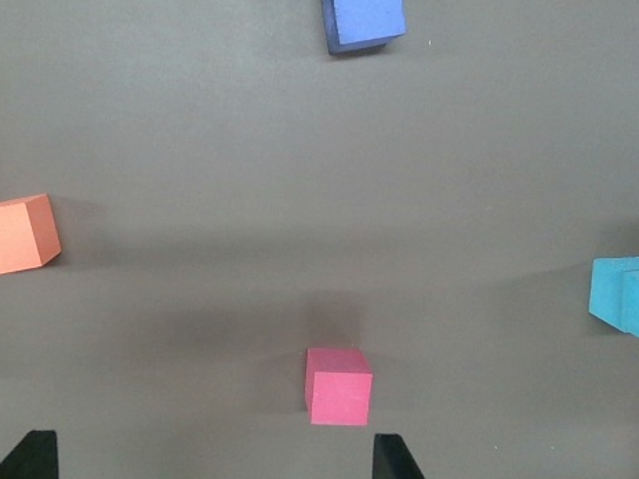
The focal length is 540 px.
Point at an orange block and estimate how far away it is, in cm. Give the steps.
Location: (13, 233)
Edges: (5, 202), (21, 269)
Size in pixels = √((21 - 5)² + (269 - 202)²) = 69 px
True size ≈ 6.4 cm
Distance = focal length · true size / size in pixels = 540 · 6.4 / 69 = 50.1 cm
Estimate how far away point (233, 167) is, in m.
0.545
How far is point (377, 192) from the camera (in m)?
0.554
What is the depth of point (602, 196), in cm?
56.0
